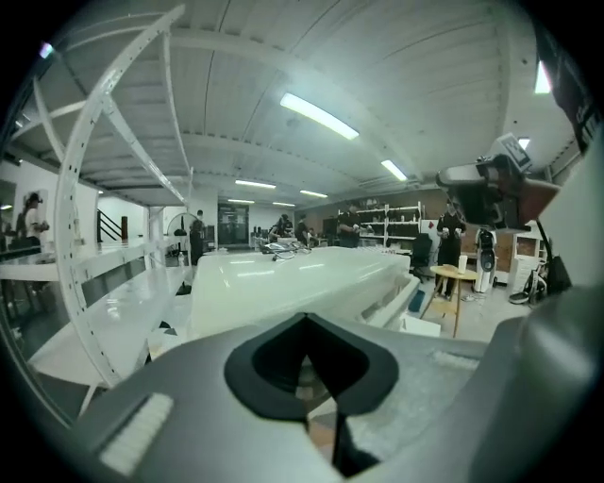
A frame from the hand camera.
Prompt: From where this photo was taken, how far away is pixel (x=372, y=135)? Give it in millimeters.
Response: 2064 mm.

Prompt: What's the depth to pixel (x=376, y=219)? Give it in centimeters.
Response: 433.7 cm.

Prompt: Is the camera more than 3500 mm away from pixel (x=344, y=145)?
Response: Nope.

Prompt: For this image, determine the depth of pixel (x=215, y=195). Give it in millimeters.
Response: 4262 mm.

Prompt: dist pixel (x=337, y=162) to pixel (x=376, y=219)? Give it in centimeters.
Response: 224.5 cm.

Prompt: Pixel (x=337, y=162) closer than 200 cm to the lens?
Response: Nope.

